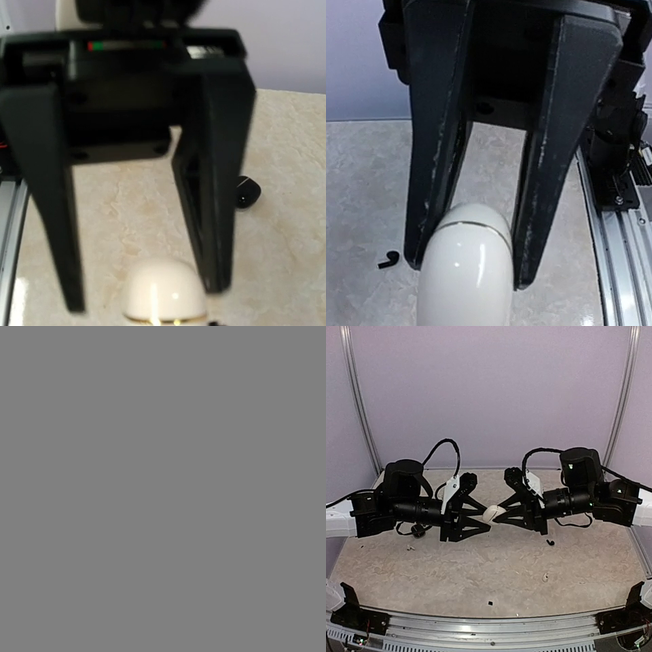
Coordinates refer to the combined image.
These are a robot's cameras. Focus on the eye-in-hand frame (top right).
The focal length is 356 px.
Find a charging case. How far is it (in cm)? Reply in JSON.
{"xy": [464, 321], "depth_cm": 7.3}
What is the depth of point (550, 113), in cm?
9.0
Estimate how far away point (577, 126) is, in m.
0.090
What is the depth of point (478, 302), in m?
0.073
